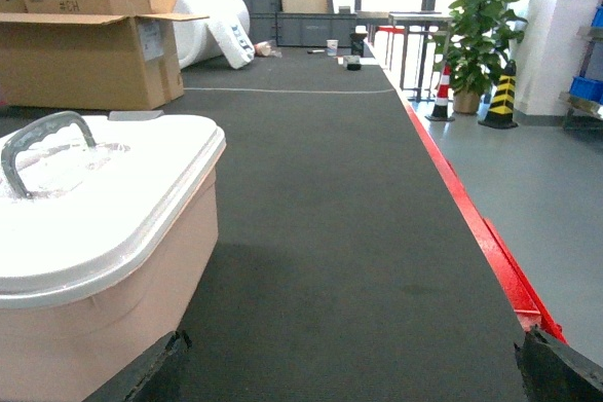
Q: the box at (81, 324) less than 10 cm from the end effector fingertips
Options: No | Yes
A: No
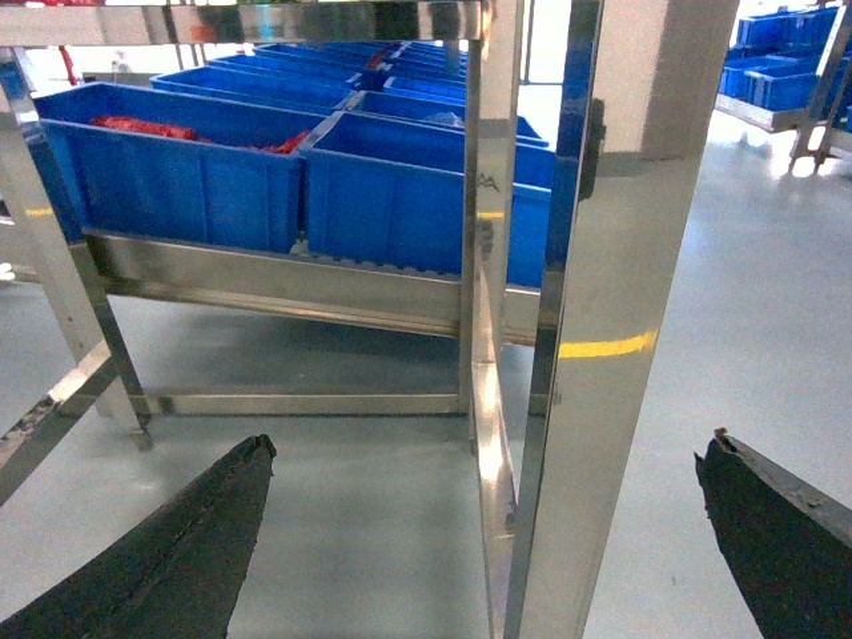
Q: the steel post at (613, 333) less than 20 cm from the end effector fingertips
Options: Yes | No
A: Yes
